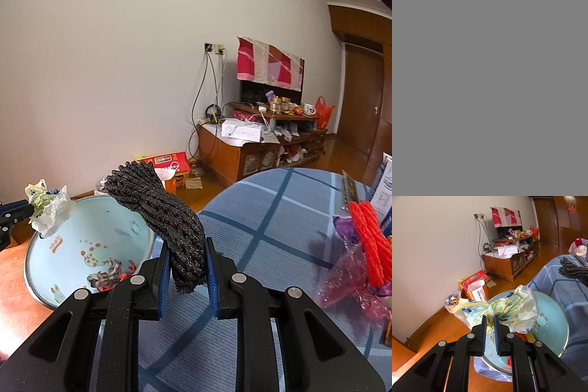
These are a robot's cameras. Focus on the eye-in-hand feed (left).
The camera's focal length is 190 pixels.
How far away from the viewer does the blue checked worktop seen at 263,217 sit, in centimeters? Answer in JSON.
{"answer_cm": 25.7}
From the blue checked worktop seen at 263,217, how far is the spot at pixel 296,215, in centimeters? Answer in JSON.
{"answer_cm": 5.9}
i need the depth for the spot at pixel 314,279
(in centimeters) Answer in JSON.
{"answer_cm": 17.6}
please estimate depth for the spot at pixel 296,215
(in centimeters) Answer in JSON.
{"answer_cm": 26.1}
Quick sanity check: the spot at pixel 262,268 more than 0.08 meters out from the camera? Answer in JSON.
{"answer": true}
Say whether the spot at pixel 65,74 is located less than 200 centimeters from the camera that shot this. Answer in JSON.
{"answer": true}
